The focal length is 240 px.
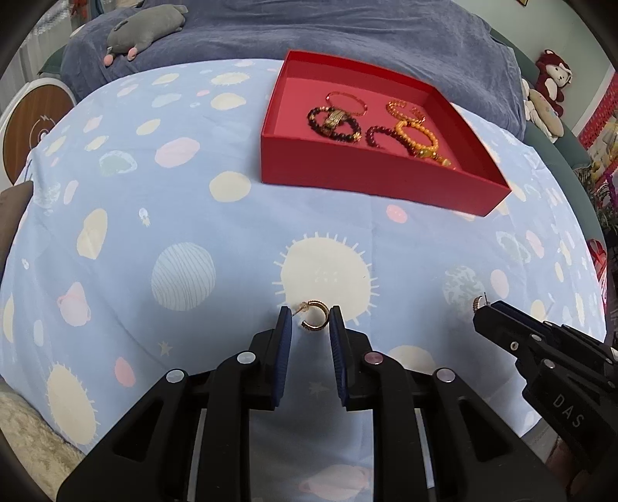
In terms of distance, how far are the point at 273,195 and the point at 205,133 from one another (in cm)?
11.4

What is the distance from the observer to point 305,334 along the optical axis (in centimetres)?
13.4

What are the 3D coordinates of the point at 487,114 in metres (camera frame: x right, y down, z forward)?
(0.804, -0.615, 0.713)

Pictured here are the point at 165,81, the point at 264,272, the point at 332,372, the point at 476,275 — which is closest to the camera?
the point at 332,372

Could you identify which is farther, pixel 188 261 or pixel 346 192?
pixel 346 192

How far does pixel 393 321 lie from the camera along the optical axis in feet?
0.476

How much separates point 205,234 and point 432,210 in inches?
7.63

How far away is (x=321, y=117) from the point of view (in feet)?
0.793

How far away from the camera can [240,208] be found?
0.550 ft

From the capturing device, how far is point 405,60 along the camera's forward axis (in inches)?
25.74

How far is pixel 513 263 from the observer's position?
189 mm

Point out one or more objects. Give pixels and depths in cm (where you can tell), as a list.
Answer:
- gold hoop earring (316, 316)
- grey plush toy (142, 33)
- red tray (371, 189): 18.6 cm

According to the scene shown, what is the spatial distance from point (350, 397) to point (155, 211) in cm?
17.9

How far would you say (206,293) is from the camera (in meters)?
0.136

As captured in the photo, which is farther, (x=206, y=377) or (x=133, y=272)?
(x=133, y=272)

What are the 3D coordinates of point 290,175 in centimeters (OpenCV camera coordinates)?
(-1.4, -5.7, 17.4)

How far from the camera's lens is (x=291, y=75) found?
0.930ft

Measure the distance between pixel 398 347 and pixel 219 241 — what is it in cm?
13.7
